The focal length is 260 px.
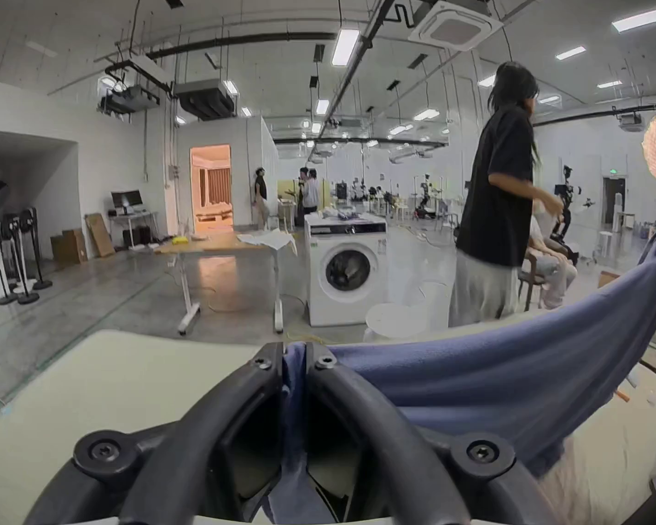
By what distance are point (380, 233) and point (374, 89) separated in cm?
772.6

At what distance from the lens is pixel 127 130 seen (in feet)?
14.386

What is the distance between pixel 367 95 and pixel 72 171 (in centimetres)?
850.2

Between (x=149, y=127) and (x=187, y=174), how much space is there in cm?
165.3

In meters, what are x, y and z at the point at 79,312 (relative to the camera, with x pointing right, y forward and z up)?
(-2.530, 1.843, -0.631)

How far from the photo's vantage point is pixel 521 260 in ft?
3.104

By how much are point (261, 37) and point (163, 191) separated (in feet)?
13.946

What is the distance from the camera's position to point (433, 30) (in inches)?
94.10

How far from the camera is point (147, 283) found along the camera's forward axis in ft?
9.336

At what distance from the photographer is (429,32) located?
2.468 metres

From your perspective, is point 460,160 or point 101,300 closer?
point 101,300

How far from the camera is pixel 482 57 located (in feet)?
17.730

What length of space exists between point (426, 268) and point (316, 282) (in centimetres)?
219.7

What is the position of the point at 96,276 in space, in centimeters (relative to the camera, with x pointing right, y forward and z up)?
(-345.1, 288.7, -32.3)

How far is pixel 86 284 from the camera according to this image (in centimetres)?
254.5

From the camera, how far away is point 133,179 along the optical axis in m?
4.890

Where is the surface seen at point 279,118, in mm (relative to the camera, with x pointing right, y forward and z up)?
(-1457, 7249, 4532)

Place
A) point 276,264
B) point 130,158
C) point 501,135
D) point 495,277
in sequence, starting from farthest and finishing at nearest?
point 130,158 > point 276,264 > point 495,277 > point 501,135

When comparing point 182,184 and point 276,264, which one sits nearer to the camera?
point 276,264

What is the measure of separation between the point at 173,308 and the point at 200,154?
17.813ft

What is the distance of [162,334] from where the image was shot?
5.893 feet

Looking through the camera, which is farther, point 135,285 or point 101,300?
point 135,285

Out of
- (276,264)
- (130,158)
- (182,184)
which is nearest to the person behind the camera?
(276,264)
